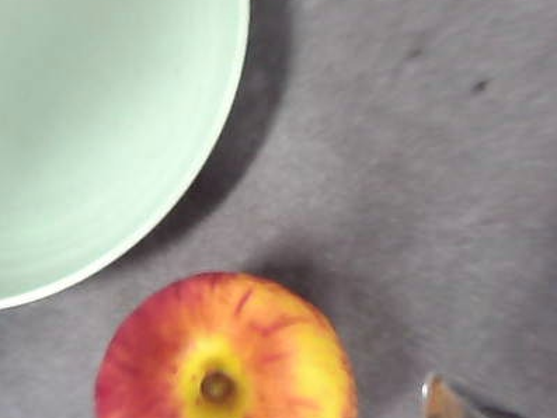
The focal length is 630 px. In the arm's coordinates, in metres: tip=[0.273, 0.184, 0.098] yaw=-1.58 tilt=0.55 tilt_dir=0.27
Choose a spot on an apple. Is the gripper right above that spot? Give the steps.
Apple: pixel (226, 397)
Spot straight below the gripper: (228, 387)
Offset right in the picture ~ -0.001 m
Offset up in the picture ~ -0.003 m
Picture right, in the arm's axes = (cos(yaw), sin(yaw)) = (cos(-1.58), sin(-1.58)) = (-0.009, -1.000)
Picture up, in the arm's axes = (-sin(yaw), cos(yaw)) = (1.000, -0.009)
Move = offset right * picture right + offset up * picture up = -0.001 * (-0.009, -1.000) + (-0.003) * (1.000, -0.009) = (-0.003, 0.001) m
New position = tip + move = (0.273, 0.184) + (-0.003, 0.001) = (0.270, 0.185) m
Length of the move = sqrt((-0.003)**2 + 0.001**2) = 0.003 m
Lined up (within 0.02 m)? 0.003 < 0.02, so yes
